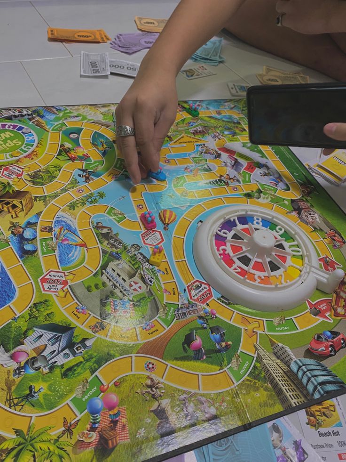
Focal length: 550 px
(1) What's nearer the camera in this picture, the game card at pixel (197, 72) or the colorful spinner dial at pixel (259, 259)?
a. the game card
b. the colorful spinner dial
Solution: b
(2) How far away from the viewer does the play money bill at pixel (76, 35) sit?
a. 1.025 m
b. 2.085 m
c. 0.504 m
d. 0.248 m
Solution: a
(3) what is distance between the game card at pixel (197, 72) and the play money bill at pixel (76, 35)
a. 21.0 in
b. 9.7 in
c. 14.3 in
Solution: b
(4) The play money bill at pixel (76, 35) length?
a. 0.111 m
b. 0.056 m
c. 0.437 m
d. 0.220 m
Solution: a
